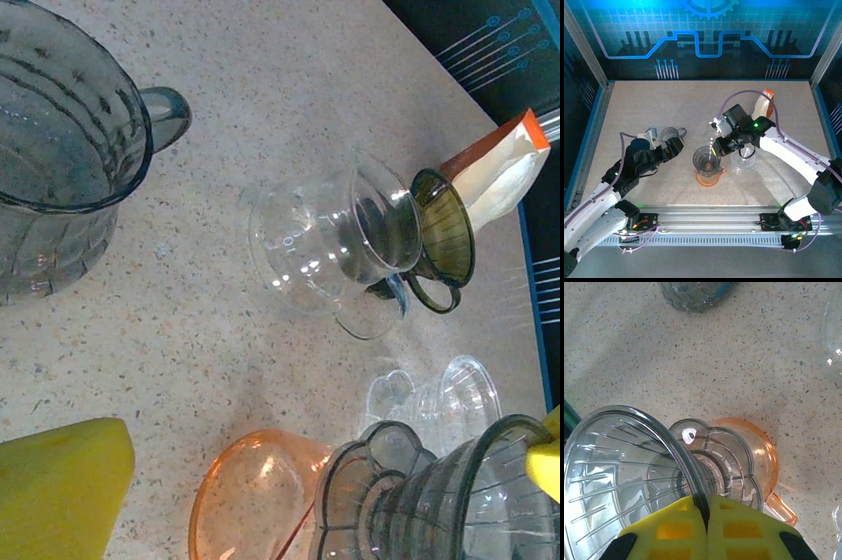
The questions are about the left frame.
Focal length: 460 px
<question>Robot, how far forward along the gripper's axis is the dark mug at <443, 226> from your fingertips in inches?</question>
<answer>13.5 inches.</answer>
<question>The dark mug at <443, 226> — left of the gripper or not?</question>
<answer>No</answer>
